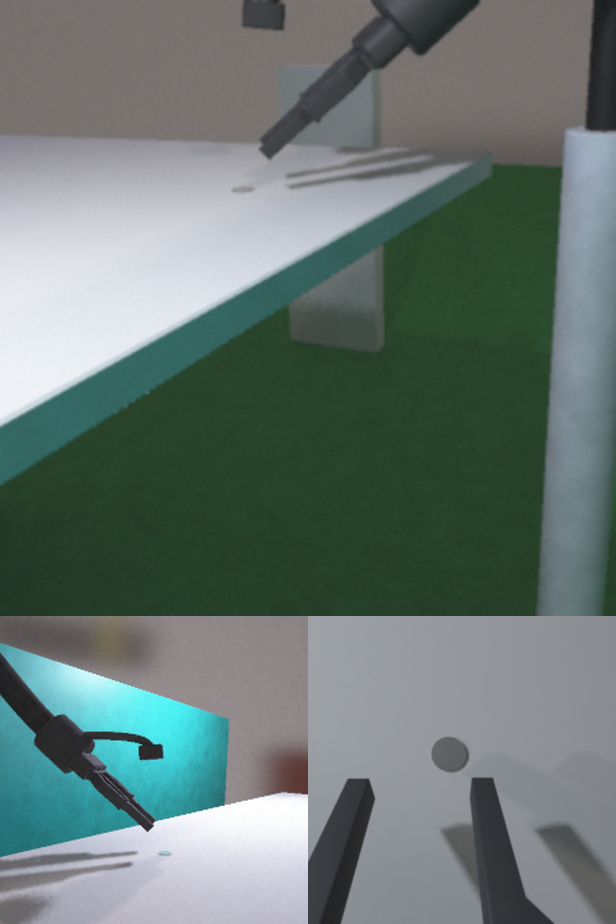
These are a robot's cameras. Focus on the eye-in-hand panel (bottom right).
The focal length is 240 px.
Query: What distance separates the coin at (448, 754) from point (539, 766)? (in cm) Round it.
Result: Straight line: 6 centimetres.
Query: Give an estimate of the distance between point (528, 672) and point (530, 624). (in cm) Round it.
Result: Somewhere around 4 centimetres.
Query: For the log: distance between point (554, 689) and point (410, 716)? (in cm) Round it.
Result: Close to 10 centimetres.
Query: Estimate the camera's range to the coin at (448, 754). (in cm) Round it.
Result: Somewhere near 15 centimetres.
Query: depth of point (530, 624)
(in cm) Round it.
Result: Roughly 17 centimetres.
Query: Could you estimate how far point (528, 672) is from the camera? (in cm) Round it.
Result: About 16 centimetres from the camera.
